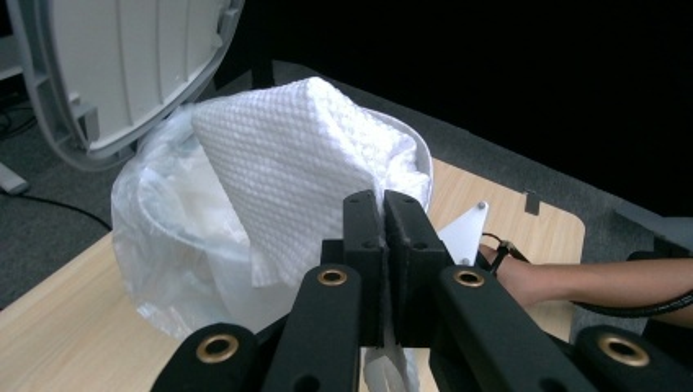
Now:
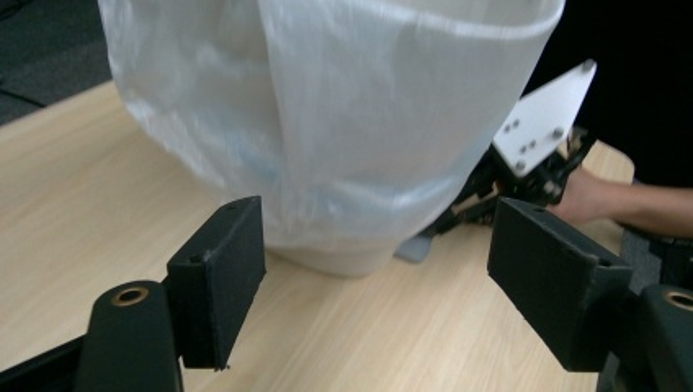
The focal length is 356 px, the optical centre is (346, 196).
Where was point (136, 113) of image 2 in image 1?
[144, 313]
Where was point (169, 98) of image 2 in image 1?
[166, 299]
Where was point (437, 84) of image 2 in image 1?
hidden
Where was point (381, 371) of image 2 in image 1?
out of view
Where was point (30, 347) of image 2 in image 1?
out of view
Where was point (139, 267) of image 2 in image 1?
out of view
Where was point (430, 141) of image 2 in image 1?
hidden
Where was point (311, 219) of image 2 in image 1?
hidden
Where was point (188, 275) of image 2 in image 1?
on the gripper
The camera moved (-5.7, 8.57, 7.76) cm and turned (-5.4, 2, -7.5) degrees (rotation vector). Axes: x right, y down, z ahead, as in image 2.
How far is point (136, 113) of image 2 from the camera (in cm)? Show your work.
In image 1: (144, 313)
Lens distortion: small
Corrected for the turn = (144, 313) rotated by (5.4, -2, 7.5) degrees = (121, 251)
Parallax in y = 251 - 113 = 138 px
Pixels from centre = 251 - 196 = 55 px
Depth = (focal length · move down - pixels from centre · move ahead) / parallax = (356 · 8.57 - 55 · 7.76) / 138 = (3050.92 - 426.8) / 138 = 2624.12 / 138 = 19.0 cm
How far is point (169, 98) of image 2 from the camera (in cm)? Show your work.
In image 1: (166, 299)
Lens distortion: small
Corrected for the turn = (166, 299) rotated by (5.4, -2, 7.5) degrees = (144, 240)
Parallax in y = 240 - 98 = 142 px
Pixels from centre = 240 - 196 = 44 px
Depth = (focal length · move down - pixels from centre · move ahead) / parallax = (356 · 8.57 - 44 · 7.76) / 142 = (3050.92 - 341.44) / 142 = 2709.48 / 142 = 19.1 cm
